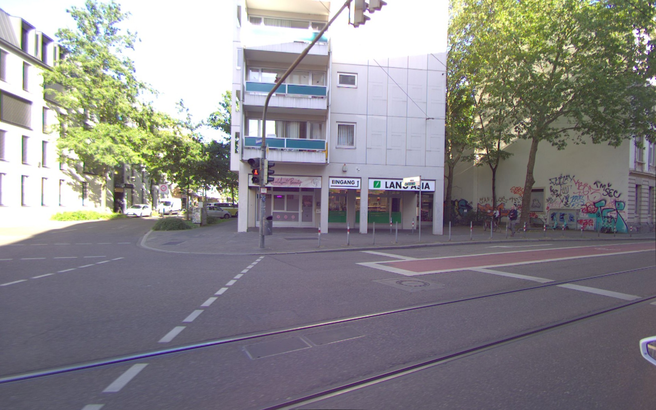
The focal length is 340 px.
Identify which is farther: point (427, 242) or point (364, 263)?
point (427, 242)

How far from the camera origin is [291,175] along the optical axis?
1913 cm

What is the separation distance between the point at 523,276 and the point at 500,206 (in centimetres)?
2812

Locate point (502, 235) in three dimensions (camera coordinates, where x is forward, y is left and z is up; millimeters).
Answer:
(19247, -9851, -1534)

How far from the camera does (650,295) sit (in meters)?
6.15

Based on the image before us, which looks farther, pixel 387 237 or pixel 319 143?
pixel 319 143

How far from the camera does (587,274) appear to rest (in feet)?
25.8

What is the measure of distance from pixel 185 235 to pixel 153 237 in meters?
1.32

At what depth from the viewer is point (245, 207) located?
61.7ft

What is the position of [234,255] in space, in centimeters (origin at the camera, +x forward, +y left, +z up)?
(1053, 301, -146)

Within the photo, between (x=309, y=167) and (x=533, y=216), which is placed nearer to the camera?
(x=309, y=167)

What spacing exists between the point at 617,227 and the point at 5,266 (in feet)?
109

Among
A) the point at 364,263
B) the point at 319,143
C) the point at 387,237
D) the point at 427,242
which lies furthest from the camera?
the point at 319,143

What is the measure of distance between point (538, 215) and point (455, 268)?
1019 inches

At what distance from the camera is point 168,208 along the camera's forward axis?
49.6 metres

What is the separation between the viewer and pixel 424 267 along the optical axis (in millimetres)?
8714

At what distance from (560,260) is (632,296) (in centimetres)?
458

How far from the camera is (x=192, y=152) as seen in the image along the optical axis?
27.4 metres

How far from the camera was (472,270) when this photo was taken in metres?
8.29

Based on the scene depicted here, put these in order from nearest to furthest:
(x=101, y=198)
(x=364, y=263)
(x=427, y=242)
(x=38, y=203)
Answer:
(x=364, y=263), (x=427, y=242), (x=38, y=203), (x=101, y=198)

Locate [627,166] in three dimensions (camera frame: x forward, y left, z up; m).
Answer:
(24.65, -21.77, 2.87)

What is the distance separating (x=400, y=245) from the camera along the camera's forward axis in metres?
14.3

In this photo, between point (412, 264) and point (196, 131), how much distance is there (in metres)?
22.2
